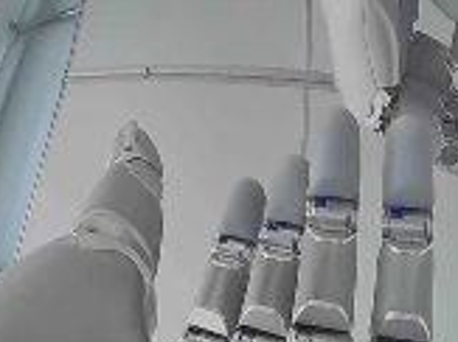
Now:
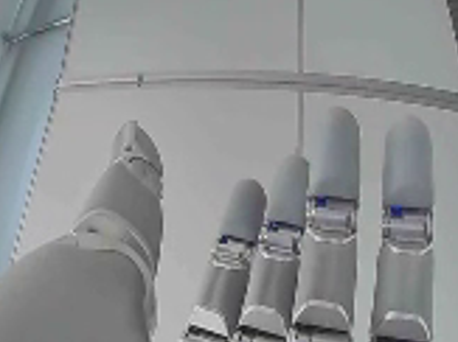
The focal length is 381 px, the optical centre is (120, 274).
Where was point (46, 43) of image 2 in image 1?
[53, 33]
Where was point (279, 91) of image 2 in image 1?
[284, 88]
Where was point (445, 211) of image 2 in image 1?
[444, 212]
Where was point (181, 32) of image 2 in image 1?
[188, 27]
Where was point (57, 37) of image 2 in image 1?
[65, 27]
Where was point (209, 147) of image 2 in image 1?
[214, 141]
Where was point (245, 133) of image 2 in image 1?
[250, 129]
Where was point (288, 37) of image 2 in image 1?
[293, 36]
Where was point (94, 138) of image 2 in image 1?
[100, 130]
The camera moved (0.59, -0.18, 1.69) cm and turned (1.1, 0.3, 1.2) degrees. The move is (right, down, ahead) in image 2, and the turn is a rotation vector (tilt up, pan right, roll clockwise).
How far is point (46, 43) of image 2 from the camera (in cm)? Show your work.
Same point in image 1: (53, 33)
Lens distortion: too large to triangulate
Depth ≈ 204.4 cm
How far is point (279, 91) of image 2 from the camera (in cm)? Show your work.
Same point in image 1: (284, 88)
Lens distortion: too large to triangulate
Depth ≈ 100.8 cm
